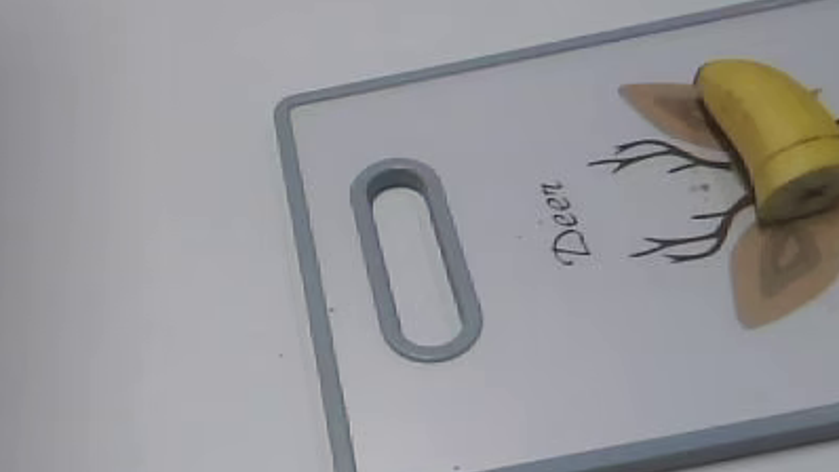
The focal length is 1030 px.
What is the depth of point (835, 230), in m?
0.400
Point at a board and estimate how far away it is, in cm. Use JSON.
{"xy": [646, 331], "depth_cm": 38.2}
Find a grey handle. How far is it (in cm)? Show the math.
Location: (388, 173)
Endpoints: (368, 274), (461, 246)
Apparent size = √((461 − 368)² + (274 − 246)²) = 97 px
Physical size ≈ 3.9 cm
Distance = focal length × physical size ÷ apparent size = 1030 × 3.9 ÷ 97 = 41.4 cm
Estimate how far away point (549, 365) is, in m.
0.378
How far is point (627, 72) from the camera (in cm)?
47.0
